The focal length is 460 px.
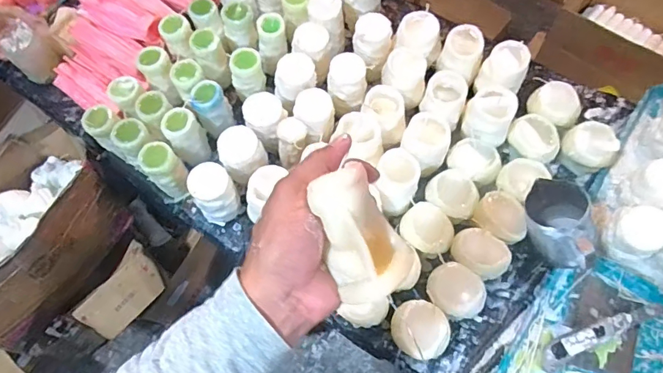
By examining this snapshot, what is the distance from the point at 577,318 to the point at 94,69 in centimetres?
88.7

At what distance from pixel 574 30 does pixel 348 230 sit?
3.721 ft

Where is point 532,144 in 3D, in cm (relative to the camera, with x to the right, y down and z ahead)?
(30.7, -6.4, 70.0)

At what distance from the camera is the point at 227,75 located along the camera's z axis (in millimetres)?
793

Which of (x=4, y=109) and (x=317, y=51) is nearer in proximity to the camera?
(x=317, y=51)

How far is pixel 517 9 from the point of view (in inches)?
71.96

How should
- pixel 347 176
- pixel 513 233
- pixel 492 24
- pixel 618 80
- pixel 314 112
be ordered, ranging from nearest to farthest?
pixel 347 176 → pixel 513 233 → pixel 314 112 → pixel 618 80 → pixel 492 24

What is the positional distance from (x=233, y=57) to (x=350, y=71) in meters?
0.19

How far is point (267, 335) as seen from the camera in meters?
0.30

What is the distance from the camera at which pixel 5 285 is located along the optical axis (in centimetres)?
75.3

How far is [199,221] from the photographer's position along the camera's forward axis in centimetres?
74.2

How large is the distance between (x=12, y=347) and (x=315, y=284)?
31.88 inches

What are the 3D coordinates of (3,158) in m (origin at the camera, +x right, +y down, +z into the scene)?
(-0.632, -0.054, 0.882)

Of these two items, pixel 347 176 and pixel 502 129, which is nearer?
pixel 347 176

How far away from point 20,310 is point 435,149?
2.488 ft

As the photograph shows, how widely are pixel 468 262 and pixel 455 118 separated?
0.756 feet

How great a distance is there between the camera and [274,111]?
699mm

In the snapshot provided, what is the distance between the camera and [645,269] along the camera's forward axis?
25.98 inches

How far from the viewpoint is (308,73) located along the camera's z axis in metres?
0.73

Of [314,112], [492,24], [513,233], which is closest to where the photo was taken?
[513,233]

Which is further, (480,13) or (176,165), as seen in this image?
(480,13)

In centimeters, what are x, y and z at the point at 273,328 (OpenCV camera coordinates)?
(-3.8, 9.3, 29.9)

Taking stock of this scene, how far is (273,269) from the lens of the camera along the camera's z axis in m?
0.29
